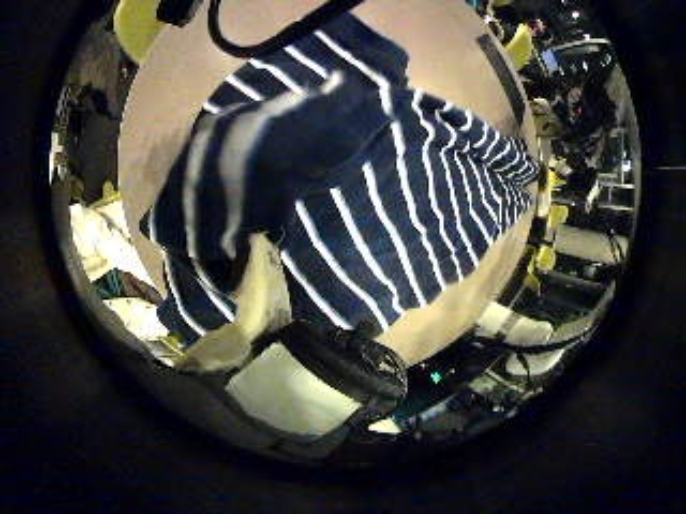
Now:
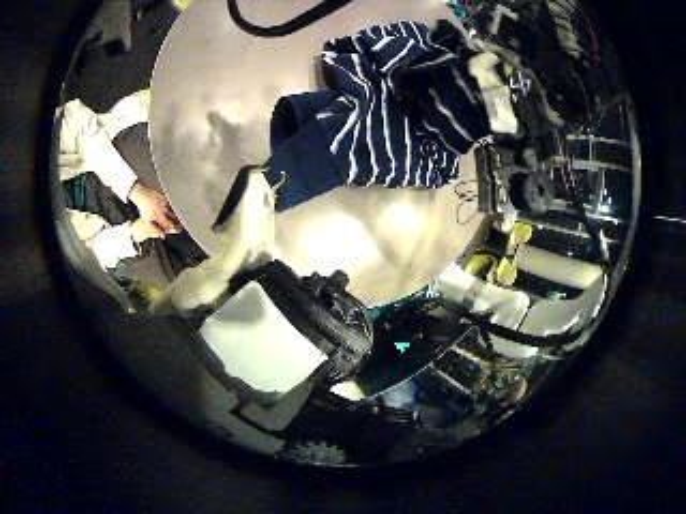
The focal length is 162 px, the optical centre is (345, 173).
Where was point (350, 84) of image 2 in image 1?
moved
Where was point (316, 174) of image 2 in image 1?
moved
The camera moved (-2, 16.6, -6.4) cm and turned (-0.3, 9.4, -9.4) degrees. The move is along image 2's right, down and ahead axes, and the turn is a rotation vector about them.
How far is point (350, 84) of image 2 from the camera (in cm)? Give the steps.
In image 1: it moved, so can't triangulate
Depth by eye ≈ 14.6 cm
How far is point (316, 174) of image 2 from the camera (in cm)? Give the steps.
In image 1: it moved, so can't triangulate
Depth by eye ≈ 14.0 cm
